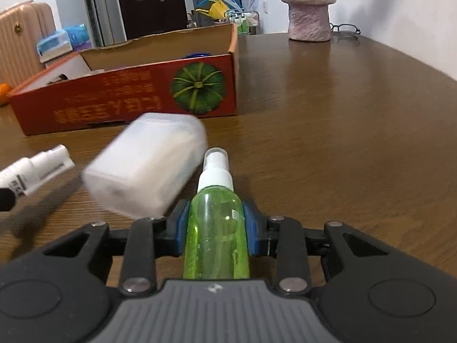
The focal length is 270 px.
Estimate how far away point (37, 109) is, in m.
0.303
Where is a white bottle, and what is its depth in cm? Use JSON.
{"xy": [25, 176], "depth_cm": 17.8}
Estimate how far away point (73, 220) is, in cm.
18.3
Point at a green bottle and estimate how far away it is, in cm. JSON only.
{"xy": [216, 239], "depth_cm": 10.5}
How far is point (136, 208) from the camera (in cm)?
16.8
